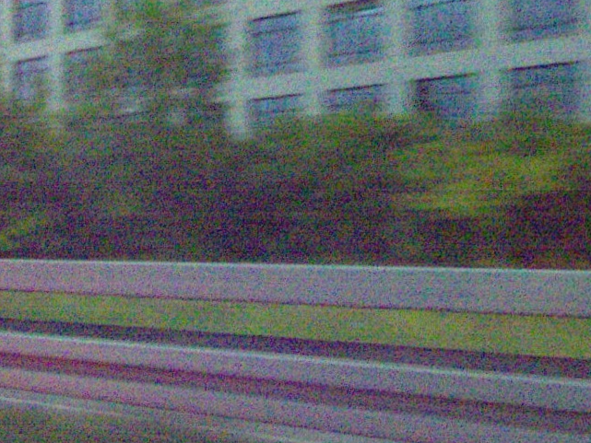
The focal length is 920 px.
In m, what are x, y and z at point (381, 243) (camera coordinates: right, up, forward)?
(2.30, -0.61, 27.88)

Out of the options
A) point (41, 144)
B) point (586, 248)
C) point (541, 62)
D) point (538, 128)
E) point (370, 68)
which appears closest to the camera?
point (586, 248)

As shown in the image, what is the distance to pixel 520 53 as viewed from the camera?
3617cm

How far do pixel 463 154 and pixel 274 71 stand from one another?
1317cm

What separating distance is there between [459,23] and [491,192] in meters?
19.5

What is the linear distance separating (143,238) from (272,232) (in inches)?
170

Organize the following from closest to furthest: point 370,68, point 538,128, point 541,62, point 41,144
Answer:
1. point 538,128
2. point 41,144
3. point 541,62
4. point 370,68

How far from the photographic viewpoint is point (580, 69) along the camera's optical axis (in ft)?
117

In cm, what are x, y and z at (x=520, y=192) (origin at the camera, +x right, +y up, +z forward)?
(524, 70, 2467)

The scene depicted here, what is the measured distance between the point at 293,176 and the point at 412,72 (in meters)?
10.2

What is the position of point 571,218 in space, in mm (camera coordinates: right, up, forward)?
(6744, 75, 26212)

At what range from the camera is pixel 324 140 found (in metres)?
29.9

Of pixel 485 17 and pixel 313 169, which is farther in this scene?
pixel 485 17

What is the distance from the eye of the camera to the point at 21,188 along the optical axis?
1196 inches

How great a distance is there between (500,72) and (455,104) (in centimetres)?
639

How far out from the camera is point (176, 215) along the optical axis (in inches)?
1228

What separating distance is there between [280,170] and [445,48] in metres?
11.0

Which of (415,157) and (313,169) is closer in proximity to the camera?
(415,157)

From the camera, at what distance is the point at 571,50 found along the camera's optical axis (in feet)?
117

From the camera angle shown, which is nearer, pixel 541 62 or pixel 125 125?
pixel 125 125

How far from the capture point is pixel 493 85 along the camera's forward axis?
120 ft

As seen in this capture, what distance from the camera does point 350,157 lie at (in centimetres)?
2863

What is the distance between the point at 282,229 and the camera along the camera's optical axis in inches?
1202
